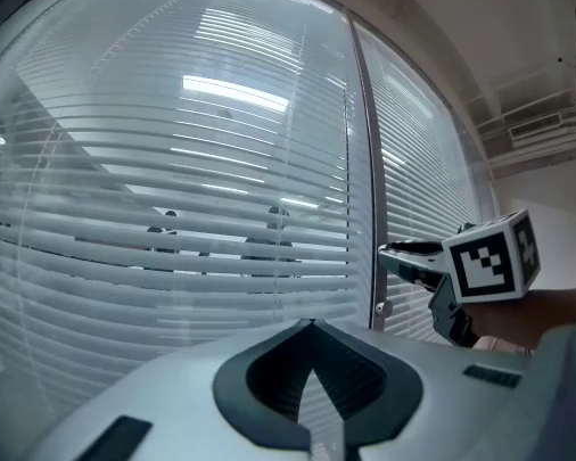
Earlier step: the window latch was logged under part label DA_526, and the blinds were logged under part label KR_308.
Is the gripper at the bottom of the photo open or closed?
The two dark fingers look to be open, with a gap between them.

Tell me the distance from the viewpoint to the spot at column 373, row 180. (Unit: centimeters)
About 28.7 cm

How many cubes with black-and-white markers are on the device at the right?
One cube.

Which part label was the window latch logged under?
The window latch was logged under part label DA_526.

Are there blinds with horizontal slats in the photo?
Yes, there are.

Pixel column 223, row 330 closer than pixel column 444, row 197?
Yes

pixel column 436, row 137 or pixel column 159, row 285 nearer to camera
Pixel column 159, row 285

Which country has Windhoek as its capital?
Namibia.

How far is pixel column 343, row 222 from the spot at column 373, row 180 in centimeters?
About 10.9 cm

